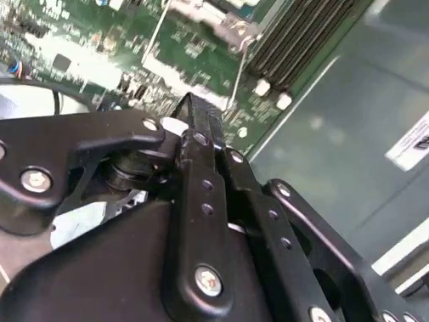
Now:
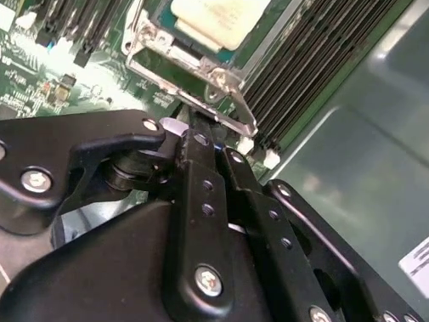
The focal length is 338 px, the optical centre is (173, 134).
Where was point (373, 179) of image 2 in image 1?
[368, 102]
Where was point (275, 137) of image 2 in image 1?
[287, 83]
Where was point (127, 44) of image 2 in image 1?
[165, 1]
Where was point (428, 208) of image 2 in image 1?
[410, 112]
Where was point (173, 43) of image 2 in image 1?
[204, 0]
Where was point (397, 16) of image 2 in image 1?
out of view
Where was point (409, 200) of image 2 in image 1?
[395, 110]
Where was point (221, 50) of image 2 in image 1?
[243, 6]
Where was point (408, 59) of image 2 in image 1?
[397, 11]
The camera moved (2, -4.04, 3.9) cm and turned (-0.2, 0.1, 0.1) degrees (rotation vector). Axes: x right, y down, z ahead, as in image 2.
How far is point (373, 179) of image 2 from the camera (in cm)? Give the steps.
Same point in image 1: (368, 102)
Lens distortion: small
Corrected for the turn = (368, 102) rotated by (0.2, -0.1, -0.1) degrees = (367, 101)
Shift in y = 101 - 179 = -78 px
Pixels from centre = 101 - 134 = -33 px
Depth = (focal length * move down - pixels from centre * move ahead) / shift = (338 * (-4.04) - (-33) * 3.9) / (-78) = (-1365.52 - (-128.7)) / (-78) = -1236.82 / (-78) = 15.9 cm
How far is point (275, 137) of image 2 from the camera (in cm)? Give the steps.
Same point in image 1: (287, 83)
Lens distortion: small
Corrected for the turn = (287, 83) rotated by (0.2, -0.1, -0.1) degrees = (286, 82)
Shift in y = 82 - 137 = -55 px
Pixels from centre = 82 - 134 = -52 px
Depth = (focal length * move down - pixels from centre * move ahead) / shift = (338 * (-4.04) - (-52) * 3.9) / (-55) = (-1365.52 - (-202.8)) / (-55) = -1162.72 / (-55) = 21.1 cm
